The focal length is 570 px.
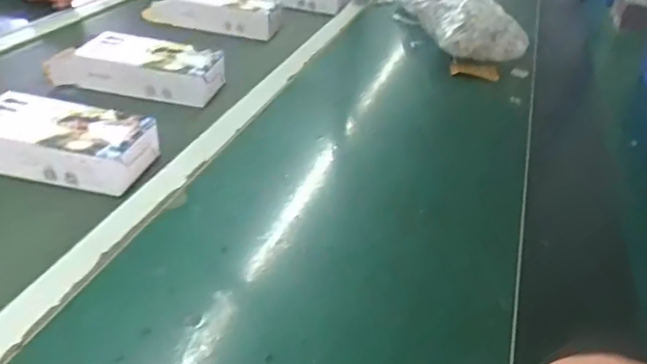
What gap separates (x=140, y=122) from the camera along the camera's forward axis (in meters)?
0.70

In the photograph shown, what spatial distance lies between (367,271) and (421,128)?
409mm

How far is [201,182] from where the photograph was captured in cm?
70.2

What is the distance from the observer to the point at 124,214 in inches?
24.76

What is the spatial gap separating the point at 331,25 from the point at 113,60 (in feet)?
1.67

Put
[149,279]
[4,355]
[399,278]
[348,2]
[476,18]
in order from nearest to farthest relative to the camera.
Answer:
1. [4,355]
2. [149,279]
3. [399,278]
4. [476,18]
5. [348,2]

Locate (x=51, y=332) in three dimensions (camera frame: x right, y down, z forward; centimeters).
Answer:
(-22.8, 12.7, 50.3)

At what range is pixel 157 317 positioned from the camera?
1.693 feet

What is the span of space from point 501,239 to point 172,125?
0.53 metres

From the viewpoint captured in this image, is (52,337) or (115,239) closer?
(52,337)

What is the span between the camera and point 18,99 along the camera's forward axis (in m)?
0.74

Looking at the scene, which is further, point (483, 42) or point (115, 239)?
point (483, 42)

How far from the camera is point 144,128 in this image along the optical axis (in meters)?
0.70

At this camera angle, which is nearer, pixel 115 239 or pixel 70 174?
pixel 115 239

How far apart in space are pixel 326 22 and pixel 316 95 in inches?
10.09

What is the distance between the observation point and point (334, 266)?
0.61 m

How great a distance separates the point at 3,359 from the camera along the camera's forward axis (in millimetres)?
480

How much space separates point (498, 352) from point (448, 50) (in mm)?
683

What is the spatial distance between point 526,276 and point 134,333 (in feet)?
4.26

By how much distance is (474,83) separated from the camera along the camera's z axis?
1.05 m

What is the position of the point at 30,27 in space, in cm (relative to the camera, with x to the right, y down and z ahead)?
(-53.1, -28.2, 107.9)

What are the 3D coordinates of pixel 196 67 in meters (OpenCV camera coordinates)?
(-0.182, -0.166, 0.837)

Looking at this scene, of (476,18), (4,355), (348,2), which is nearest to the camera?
(4,355)
